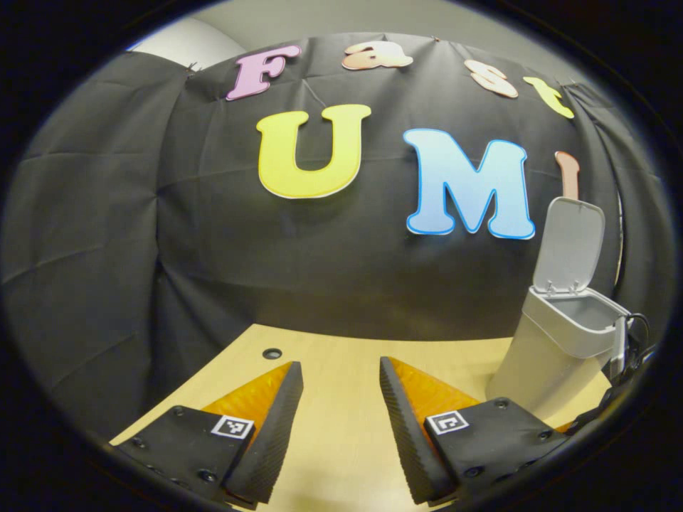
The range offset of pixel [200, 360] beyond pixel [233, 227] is 136 millimeters.
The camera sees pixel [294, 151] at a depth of 580 millimeters.
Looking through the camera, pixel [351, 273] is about 630 millimeters away.
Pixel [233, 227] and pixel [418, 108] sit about 711 millimeters from each other.
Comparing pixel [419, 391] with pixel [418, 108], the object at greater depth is pixel [418, 108].
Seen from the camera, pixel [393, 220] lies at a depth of 585 millimeters.
